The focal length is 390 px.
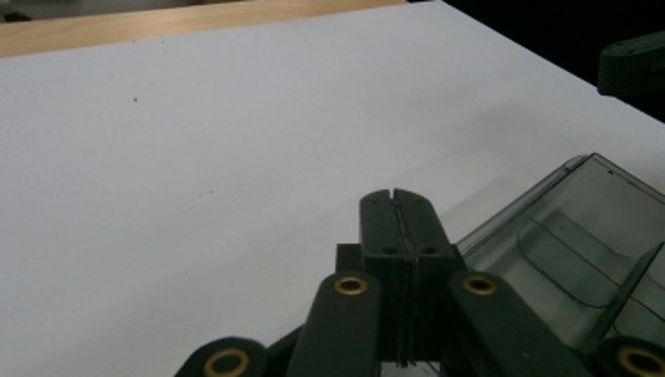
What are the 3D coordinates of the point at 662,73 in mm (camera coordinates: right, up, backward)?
(165, 58, -188)

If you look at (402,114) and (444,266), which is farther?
(402,114)

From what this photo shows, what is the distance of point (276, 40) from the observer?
1.181 feet

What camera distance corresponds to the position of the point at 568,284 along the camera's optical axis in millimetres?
212

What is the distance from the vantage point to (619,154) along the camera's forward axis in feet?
1.077

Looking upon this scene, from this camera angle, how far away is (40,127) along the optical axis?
0.761 ft

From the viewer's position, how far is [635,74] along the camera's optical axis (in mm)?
191

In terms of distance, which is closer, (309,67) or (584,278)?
(584,278)

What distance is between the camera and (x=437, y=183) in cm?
25.7

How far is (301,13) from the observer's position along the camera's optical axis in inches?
18.06

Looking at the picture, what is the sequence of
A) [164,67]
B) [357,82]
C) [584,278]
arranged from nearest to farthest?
[584,278]
[164,67]
[357,82]

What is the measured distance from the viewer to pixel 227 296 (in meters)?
0.176

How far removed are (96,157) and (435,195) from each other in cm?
19.9

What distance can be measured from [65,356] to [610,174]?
283 mm

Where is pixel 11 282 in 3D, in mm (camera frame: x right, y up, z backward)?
(-132, -39, -166)

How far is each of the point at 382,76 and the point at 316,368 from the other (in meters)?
0.327

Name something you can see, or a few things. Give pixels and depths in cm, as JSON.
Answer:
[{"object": "box wall", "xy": [548, 186], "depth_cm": 20.1}]
